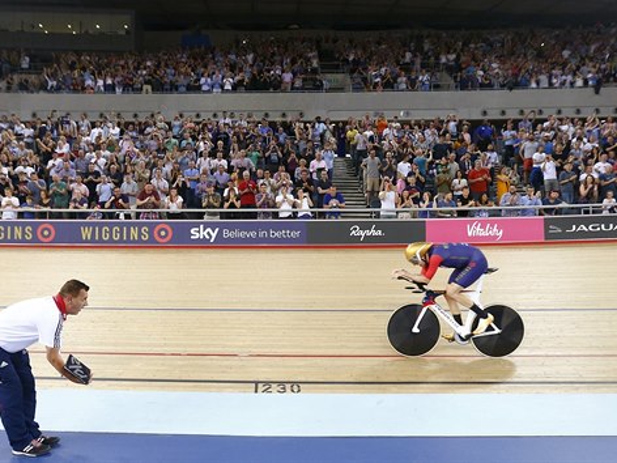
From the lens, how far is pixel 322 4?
2790 centimetres

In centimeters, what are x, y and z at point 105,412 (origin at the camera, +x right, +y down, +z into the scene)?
(-166, 148, 561)

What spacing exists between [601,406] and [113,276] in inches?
336

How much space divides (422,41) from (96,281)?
61.5 feet

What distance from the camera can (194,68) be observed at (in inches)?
967

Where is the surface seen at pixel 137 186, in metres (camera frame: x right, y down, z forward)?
(-4.11, -1.09, 16.51)

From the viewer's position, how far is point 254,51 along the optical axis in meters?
25.6

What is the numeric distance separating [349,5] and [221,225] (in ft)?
51.3

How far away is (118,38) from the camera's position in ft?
86.7

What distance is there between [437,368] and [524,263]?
687cm

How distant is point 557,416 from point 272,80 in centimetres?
1944

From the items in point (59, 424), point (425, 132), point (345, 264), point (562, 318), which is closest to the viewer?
point (59, 424)

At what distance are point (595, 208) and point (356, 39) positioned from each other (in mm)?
14782

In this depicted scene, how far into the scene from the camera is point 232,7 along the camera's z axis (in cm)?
2758

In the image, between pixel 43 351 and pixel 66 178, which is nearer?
pixel 43 351

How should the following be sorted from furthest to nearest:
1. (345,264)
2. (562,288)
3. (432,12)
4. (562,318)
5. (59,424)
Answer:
(432,12)
(345,264)
(562,288)
(562,318)
(59,424)

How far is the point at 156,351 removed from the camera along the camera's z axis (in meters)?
7.48

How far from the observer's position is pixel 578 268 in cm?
1242

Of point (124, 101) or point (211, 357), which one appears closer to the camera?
point (211, 357)

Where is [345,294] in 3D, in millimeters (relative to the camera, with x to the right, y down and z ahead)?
(560, 955, 10386)

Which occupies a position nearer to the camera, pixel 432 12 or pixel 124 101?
pixel 124 101

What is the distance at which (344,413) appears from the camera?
5604mm

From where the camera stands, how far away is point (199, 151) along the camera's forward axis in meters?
17.5
